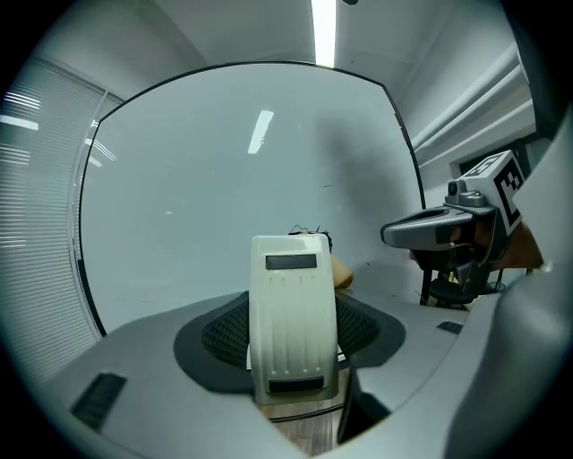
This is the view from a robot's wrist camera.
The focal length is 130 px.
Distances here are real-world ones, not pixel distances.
Please determine how far apart the spot at (297,184) and the spot at (207,138) are. A rough figure will do.
about 23 centimeters
Can you see a cream plastic eraser? Return a boolean.
true
